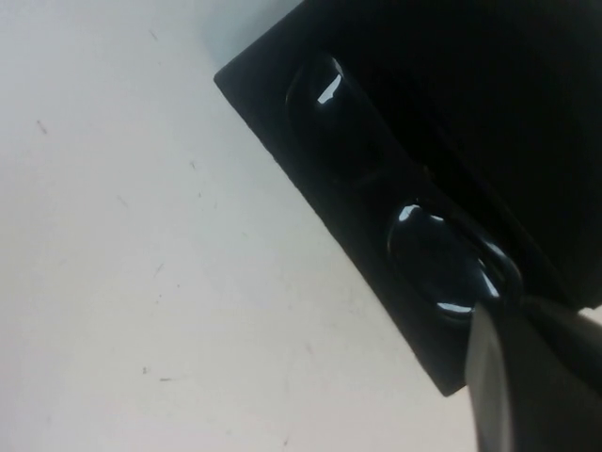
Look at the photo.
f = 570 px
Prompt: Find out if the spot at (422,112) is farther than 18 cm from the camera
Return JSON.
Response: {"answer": true}

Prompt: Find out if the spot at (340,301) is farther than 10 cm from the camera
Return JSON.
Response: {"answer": true}

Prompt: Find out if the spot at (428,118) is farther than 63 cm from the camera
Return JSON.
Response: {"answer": false}

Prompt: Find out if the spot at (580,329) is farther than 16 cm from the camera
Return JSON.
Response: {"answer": false}

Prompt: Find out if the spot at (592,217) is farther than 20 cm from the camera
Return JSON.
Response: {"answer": true}

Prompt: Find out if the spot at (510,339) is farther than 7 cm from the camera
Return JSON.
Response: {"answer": true}

